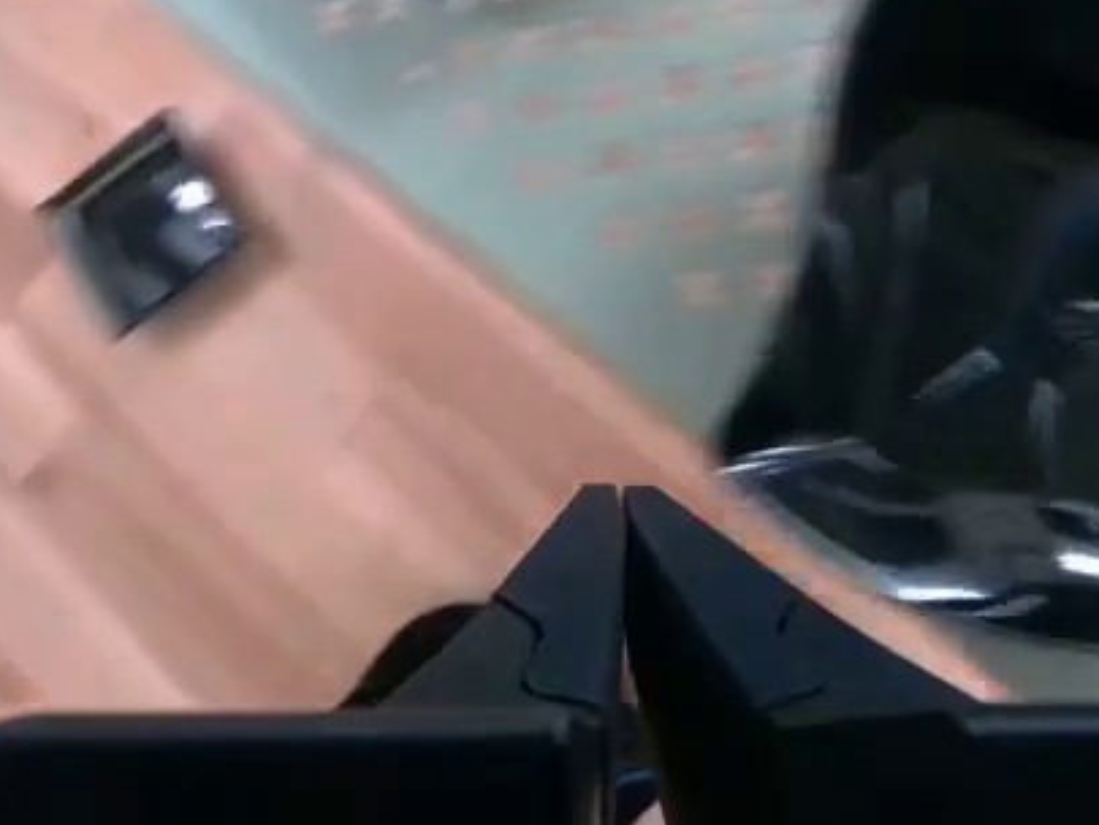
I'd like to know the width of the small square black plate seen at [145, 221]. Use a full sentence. Edge to edge, the small square black plate seen at [145, 221] spans 6.3 cm.
